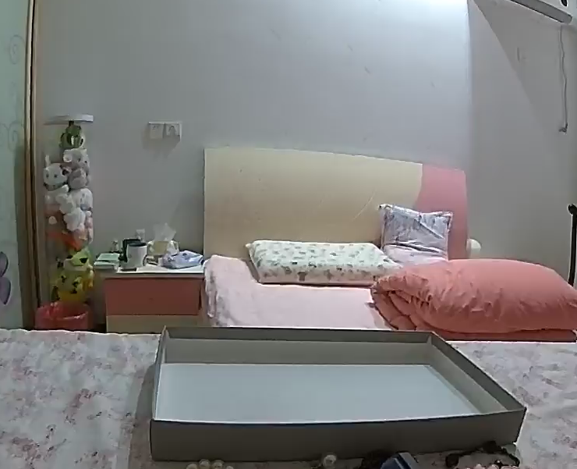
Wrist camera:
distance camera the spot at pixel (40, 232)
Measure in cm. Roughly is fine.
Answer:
Around 218 centimetres.
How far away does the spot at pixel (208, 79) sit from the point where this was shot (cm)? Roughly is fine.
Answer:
Around 237 centimetres.
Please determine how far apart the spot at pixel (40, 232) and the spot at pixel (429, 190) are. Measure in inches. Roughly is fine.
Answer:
Roughly 81 inches in a straight line.
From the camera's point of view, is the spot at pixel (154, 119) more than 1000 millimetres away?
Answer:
Yes.
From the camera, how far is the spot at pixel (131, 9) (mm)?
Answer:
It's roughly 2243 millimetres from the lens.
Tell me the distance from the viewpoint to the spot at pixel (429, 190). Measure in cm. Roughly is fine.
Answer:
262 centimetres, roughly.
